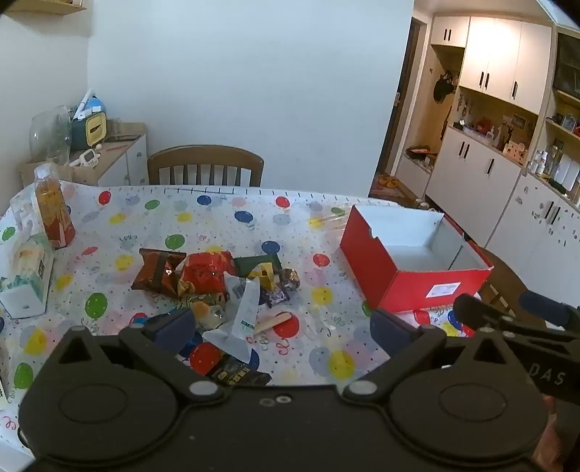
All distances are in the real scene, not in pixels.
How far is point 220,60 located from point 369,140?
2.887ft

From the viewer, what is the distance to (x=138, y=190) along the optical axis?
2.158 feet

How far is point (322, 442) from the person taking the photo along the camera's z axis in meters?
0.044

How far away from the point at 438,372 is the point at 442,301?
49.3cm

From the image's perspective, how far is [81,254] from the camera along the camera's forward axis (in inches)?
16.97

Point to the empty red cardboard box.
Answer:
(417, 268)

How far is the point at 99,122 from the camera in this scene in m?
0.848

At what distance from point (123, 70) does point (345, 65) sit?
106.8 centimetres

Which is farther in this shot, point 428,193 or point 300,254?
point 428,193

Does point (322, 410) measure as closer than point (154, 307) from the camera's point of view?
Yes

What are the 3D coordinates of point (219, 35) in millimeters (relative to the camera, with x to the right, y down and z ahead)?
(-291, -949, 907)

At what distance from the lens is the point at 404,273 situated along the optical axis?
0.385 m

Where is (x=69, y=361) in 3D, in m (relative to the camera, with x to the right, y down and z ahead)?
(-0.071, 0.037, 0.062)

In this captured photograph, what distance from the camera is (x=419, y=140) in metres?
2.770

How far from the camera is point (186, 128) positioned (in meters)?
1.158

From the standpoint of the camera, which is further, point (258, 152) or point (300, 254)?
point (258, 152)

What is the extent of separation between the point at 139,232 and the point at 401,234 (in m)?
0.601

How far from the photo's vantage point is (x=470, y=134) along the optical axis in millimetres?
1902
